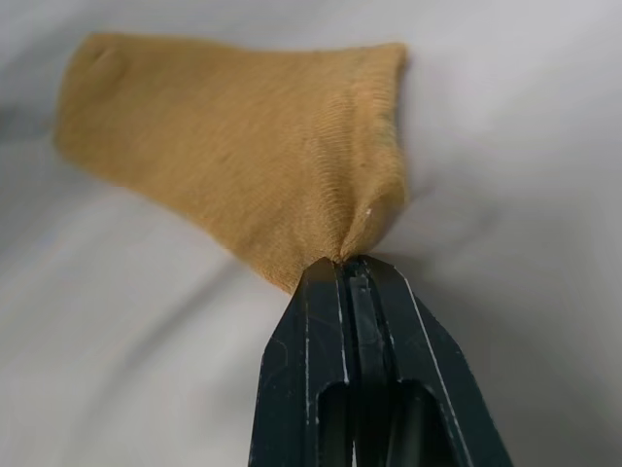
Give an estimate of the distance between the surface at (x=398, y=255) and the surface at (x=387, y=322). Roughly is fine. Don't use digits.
Four centimetres
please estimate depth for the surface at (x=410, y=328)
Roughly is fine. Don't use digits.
Six centimetres
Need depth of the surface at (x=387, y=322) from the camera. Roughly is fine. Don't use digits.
Seven centimetres
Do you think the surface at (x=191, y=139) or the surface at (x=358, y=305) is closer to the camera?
The surface at (x=358, y=305)
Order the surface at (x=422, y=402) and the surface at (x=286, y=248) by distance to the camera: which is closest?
The surface at (x=422, y=402)
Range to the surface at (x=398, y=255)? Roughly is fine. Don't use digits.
Ten centimetres
